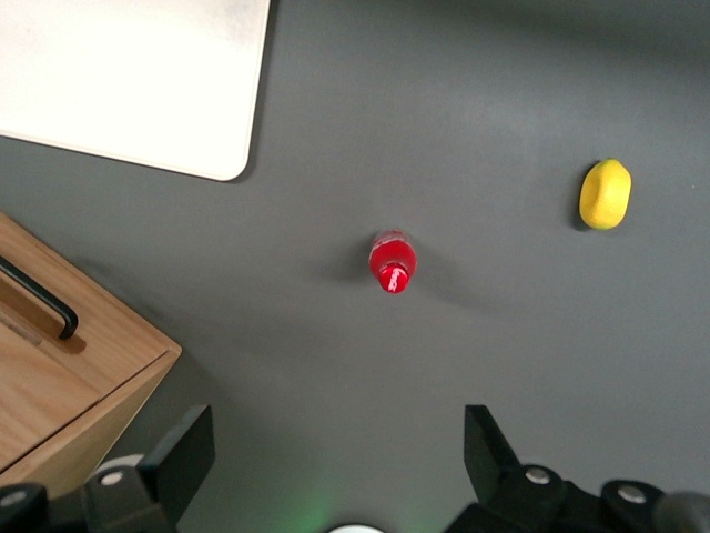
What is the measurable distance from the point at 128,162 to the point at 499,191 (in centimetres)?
50.0

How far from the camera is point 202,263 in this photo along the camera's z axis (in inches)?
23.71

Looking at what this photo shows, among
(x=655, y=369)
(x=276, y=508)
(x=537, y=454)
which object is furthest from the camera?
(x=276, y=508)

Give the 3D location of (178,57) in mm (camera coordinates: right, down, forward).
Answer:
(-234, -269, 543)

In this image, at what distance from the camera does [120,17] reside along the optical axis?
0.54 metres

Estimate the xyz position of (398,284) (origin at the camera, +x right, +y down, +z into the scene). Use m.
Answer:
(0.036, 0.017, 0.398)

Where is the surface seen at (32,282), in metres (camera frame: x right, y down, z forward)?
(-0.376, 0.018, 0.485)

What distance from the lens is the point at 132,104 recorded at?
22.00 inches

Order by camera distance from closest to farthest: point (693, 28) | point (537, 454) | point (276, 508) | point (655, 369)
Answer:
point (693, 28), point (655, 369), point (537, 454), point (276, 508)

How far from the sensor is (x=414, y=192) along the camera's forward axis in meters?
0.56

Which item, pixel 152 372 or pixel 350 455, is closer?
pixel 152 372

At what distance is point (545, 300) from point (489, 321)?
0.263 feet

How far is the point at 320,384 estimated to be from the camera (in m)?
0.63

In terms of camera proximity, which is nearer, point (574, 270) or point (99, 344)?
point (99, 344)

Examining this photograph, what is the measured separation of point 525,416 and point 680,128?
43.6 cm

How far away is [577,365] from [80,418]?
61.7cm

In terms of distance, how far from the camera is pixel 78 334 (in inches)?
20.13

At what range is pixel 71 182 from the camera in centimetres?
58.7

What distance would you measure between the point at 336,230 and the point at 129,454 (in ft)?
1.63

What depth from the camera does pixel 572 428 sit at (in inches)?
24.64

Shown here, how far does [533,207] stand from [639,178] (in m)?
0.14

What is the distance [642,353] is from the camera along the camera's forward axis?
1.953ft

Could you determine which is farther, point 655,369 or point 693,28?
point 655,369
